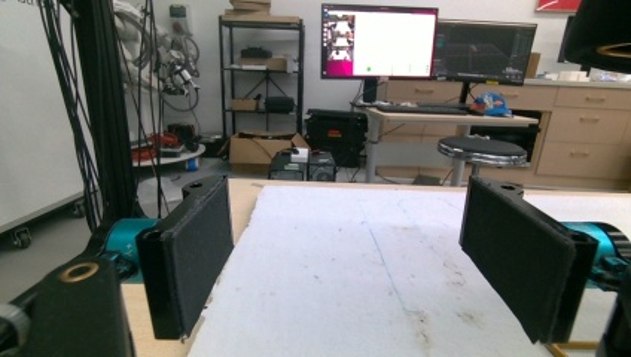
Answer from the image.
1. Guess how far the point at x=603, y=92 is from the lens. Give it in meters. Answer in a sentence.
The picture puts the point at x=603, y=92 at a depth of 2.50 m.
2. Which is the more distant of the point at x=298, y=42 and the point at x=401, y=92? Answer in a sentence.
Looking at the point at x=298, y=42 and the point at x=401, y=92, the one further back is the point at x=298, y=42.
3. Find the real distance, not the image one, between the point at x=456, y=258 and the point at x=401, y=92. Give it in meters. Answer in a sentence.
The point at x=456, y=258 and the point at x=401, y=92 are 2.49 m apart.
